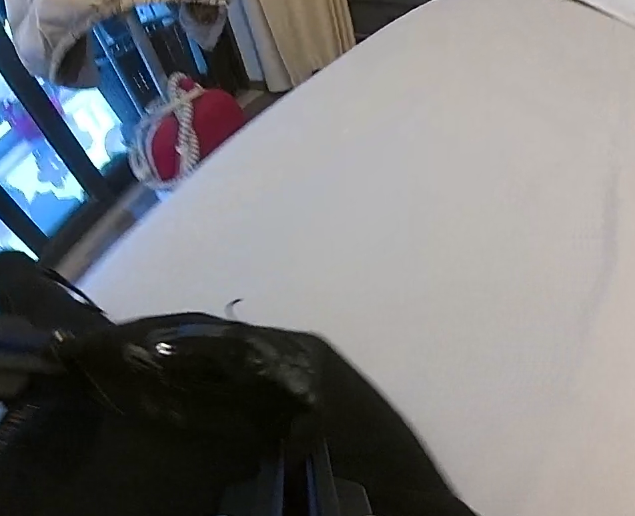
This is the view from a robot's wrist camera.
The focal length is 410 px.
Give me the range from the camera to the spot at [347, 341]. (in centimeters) The spot at [347, 341] sits 24.4 cm from the camera.
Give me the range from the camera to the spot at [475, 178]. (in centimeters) The spot at [475, 178] sits 32.3 cm from the camera.
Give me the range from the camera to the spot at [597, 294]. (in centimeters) The spot at [597, 294] sits 23.8 cm from the camera.
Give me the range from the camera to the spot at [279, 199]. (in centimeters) The spot at [279, 199] sits 33.9 cm from the camera.
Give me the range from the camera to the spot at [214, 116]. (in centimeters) The spot at [214, 116] sits 115.9 cm from the camera.
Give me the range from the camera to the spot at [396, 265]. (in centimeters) The spot at [396, 265] sits 27.7 cm from the camera.
